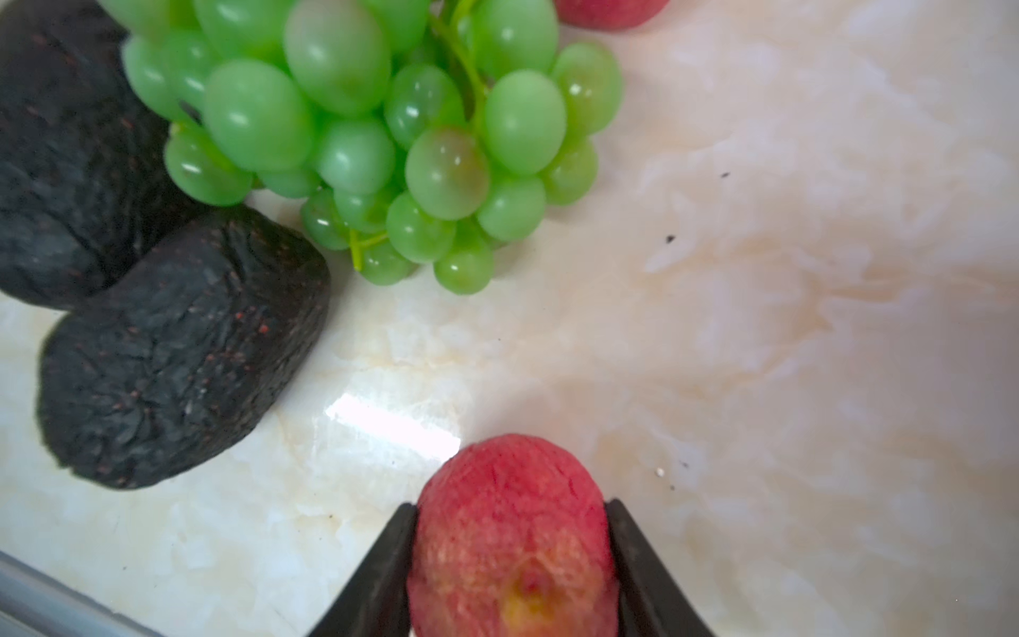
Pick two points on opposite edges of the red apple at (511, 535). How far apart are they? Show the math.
True span ≈ 4.0 cm
Endpoints: (415, 535), (608, 535)
Span in pixels = 608 - 415 = 193 px
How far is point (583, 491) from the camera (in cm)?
7.8
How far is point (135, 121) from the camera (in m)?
0.10
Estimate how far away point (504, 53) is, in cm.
7.4
